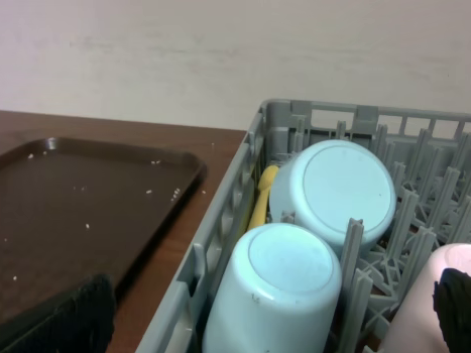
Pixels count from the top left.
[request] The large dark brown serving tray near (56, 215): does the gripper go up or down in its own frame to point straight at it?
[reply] Down
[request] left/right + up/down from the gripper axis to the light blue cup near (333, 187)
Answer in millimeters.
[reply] Right: 55 mm, down: 52 mm
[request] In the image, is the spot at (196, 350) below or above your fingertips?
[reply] Below
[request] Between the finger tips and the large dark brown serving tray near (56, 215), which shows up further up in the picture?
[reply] The large dark brown serving tray near (56, 215)
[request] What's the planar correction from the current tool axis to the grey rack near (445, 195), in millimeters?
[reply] Right: 194 mm, down: 94 mm
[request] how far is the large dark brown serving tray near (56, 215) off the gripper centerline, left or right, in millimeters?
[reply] Left: 251 mm
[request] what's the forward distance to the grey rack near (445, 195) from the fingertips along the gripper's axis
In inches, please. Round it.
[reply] About 10 in
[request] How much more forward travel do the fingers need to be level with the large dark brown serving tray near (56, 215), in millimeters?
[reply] About 258 mm
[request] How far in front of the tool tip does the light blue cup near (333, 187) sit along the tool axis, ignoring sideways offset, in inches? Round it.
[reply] About 7 in
